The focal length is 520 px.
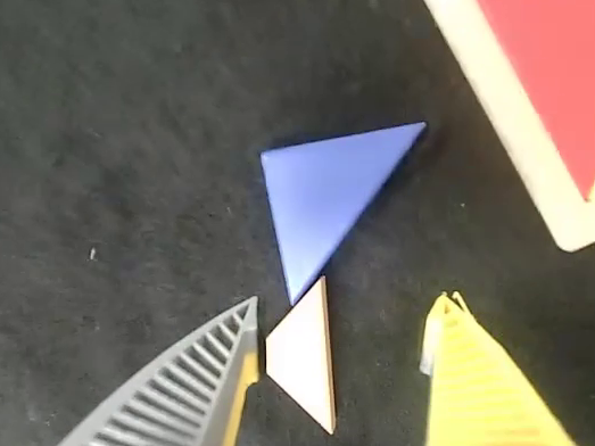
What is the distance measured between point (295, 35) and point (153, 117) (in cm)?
5.0

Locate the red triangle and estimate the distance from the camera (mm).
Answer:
(559, 60), 137 mm

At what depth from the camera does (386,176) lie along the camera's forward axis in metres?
0.149

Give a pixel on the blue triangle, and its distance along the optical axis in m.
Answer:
[328, 188], 0.151 m

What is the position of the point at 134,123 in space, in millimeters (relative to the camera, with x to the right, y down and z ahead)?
(-51, -31, 164)

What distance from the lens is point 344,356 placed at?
16.3cm

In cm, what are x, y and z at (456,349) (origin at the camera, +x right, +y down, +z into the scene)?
(3.3, 2.7, 10.9)

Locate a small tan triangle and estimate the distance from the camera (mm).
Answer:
[305,356], 162 mm

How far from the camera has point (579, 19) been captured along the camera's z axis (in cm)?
13.4

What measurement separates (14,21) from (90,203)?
63 millimetres

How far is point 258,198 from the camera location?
0.161 meters

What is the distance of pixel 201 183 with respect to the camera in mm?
163

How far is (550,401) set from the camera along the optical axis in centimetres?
15.6

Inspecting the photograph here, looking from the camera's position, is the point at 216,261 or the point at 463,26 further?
the point at 216,261

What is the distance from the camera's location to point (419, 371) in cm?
15.9

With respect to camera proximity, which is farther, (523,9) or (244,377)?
(523,9)

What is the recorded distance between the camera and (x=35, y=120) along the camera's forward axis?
170mm

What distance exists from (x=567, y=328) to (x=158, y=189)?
0.130 m

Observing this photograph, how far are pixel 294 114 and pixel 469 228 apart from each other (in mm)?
61

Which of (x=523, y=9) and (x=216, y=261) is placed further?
(x=216, y=261)
